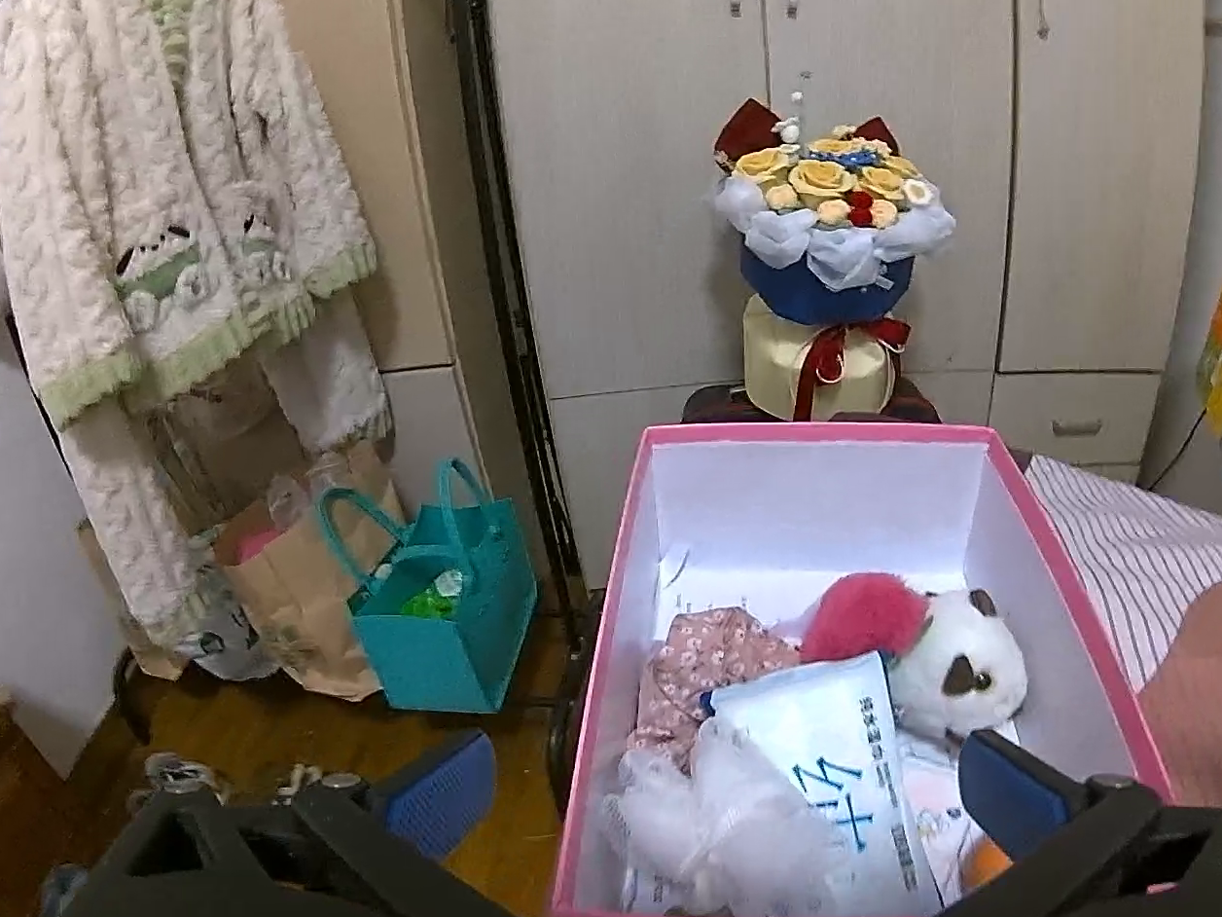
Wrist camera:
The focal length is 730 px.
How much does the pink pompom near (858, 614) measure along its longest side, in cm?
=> 5.6 cm
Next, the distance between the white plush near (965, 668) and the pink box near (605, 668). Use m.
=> 0.158 m
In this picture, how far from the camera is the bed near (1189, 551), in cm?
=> 46.8 cm
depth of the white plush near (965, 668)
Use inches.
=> 12.2 in
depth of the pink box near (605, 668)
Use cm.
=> 27.6 cm
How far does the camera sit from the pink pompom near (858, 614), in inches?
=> 12.7 in
